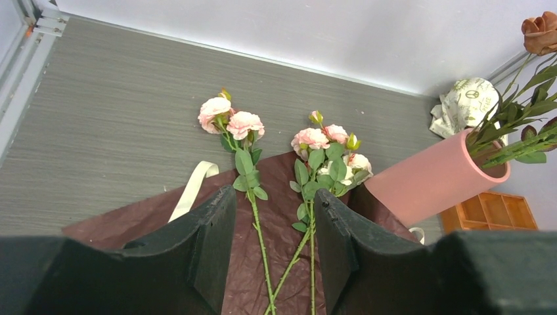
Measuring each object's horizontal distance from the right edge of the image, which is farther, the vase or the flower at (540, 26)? the vase
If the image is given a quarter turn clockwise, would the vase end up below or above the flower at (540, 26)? above
